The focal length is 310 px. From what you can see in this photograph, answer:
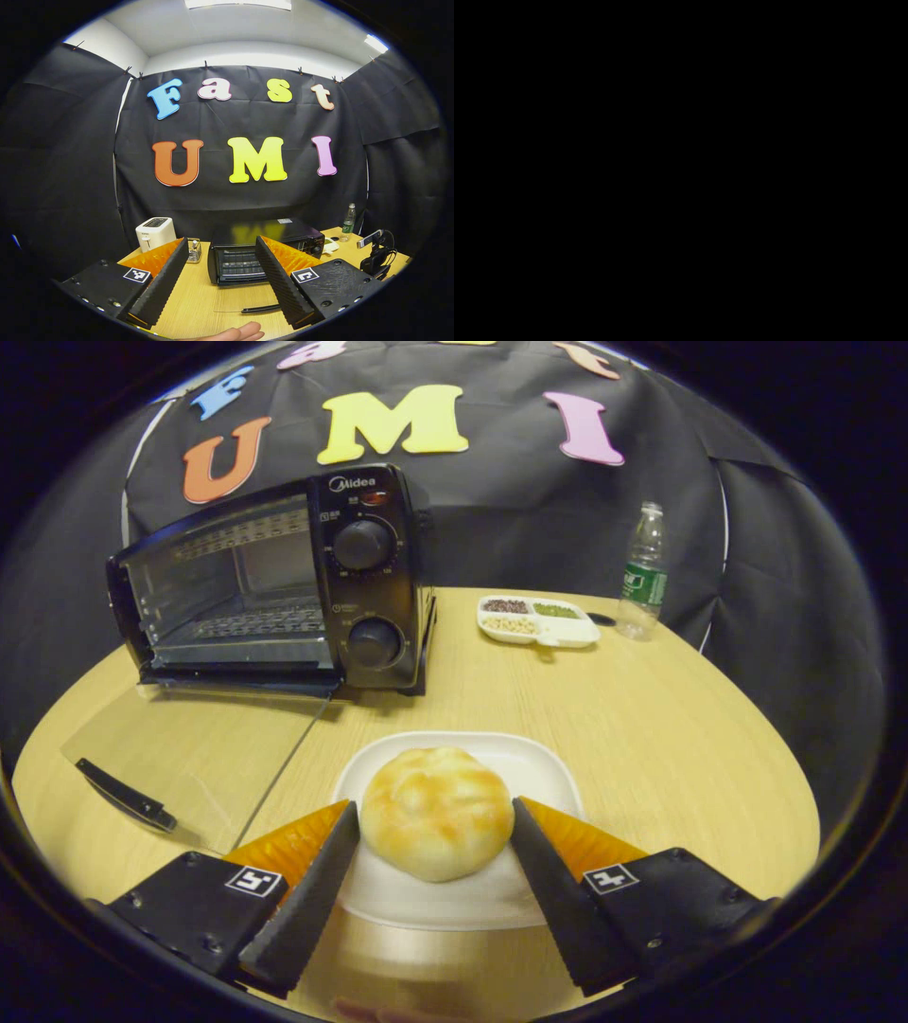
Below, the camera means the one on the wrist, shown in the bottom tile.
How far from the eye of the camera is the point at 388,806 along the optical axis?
12.2 cm

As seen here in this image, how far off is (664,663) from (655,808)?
0.831 ft

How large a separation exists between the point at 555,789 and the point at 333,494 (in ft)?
0.844

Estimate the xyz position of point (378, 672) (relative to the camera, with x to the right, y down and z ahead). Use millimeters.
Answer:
(-60, -8, 235)

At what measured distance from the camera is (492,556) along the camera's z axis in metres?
0.617

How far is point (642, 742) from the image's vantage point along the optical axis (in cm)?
21.4

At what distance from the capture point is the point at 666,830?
13.9 centimetres

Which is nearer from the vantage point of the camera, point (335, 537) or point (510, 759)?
point (335, 537)

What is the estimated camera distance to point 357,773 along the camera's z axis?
0.181m

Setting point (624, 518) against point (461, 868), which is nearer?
point (461, 868)

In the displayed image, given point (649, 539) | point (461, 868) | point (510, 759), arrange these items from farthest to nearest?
point (649, 539) > point (510, 759) > point (461, 868)

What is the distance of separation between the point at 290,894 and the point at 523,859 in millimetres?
99

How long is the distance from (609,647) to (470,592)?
293mm

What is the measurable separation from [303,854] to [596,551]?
0.774 metres

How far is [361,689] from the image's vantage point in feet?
0.908

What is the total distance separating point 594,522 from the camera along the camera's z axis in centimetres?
55.6

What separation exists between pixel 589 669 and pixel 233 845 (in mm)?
367

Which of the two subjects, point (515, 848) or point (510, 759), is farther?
point (510, 759)

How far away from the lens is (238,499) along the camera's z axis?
14.1cm

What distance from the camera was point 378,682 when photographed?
24.0 cm

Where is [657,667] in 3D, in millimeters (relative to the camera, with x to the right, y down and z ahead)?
(260, -21, 322)

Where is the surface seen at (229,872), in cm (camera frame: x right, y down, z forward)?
(-6.7, 6.6, 5.4)

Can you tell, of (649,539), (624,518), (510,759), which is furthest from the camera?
(624,518)
